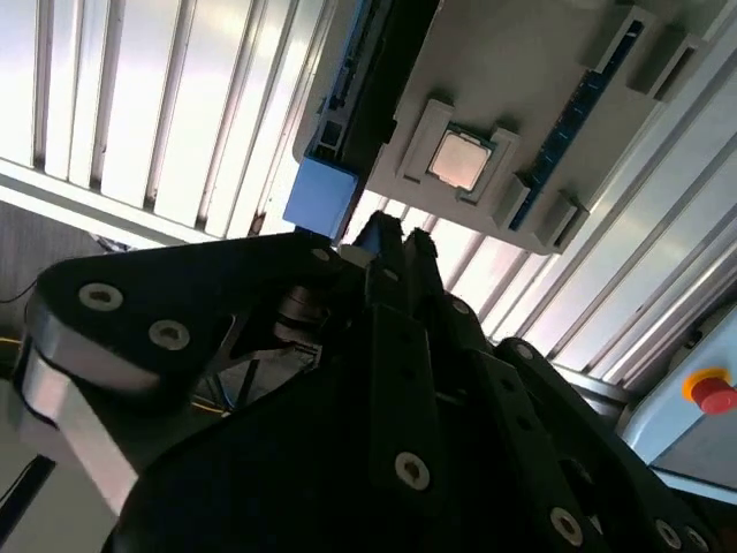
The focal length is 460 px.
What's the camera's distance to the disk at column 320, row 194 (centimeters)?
16.5 centimeters
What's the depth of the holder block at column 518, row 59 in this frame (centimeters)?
27.5 centimeters
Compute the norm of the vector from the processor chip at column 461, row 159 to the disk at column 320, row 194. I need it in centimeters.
16.3 centimeters
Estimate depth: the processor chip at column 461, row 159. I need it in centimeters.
30.0 centimeters
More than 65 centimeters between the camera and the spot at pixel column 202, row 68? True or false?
False
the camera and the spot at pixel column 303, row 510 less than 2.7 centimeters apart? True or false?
False
